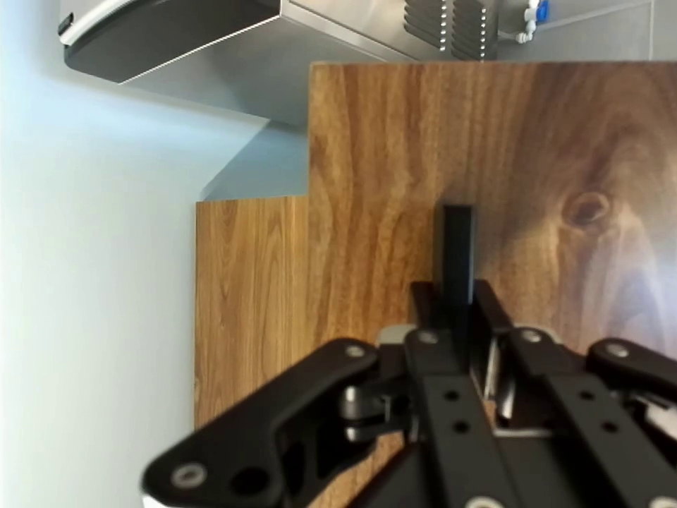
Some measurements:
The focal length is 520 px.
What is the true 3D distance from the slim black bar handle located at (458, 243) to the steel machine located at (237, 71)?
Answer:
617 mm
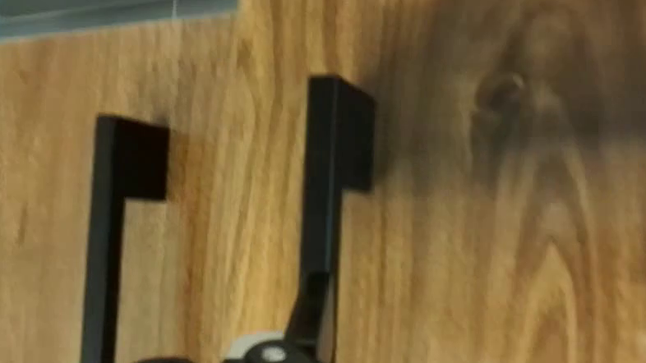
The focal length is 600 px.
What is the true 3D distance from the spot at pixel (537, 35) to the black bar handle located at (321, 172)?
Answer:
90 mm
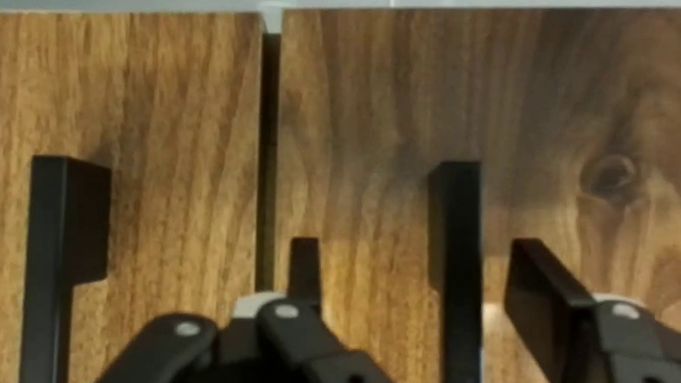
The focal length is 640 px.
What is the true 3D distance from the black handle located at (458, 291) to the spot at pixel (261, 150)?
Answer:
73 mm
